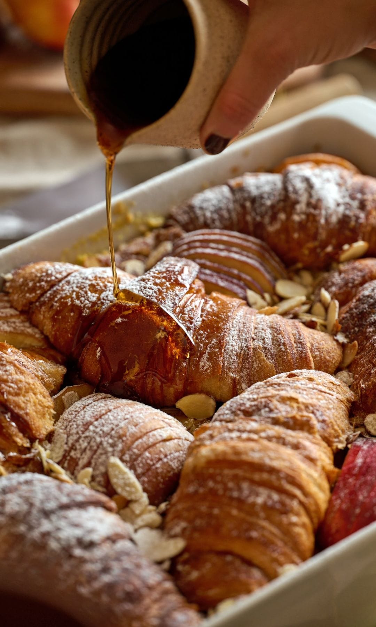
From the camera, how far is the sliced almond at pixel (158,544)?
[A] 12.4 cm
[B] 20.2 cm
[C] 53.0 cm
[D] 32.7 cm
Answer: [D]
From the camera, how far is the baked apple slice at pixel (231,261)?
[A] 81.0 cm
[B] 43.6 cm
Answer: [B]
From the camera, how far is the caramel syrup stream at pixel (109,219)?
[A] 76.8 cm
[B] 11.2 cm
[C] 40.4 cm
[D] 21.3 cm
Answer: [C]
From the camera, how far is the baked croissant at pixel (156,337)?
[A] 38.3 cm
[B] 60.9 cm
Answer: [A]
